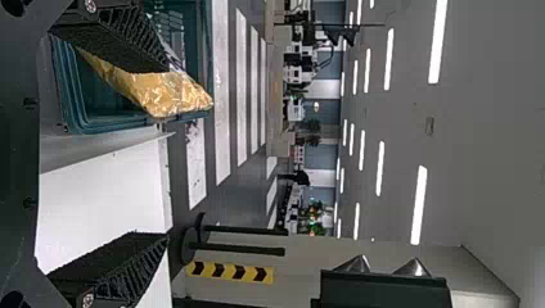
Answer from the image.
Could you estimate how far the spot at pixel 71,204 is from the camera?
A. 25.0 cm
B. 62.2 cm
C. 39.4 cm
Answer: C.
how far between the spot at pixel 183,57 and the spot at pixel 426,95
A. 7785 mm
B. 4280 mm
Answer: B.
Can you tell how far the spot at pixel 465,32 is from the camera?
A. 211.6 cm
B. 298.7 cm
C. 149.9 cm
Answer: B.
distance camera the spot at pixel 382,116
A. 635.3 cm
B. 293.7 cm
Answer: A.
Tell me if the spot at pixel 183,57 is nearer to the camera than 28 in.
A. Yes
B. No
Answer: A.
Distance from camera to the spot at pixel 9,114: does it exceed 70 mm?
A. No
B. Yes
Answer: B.
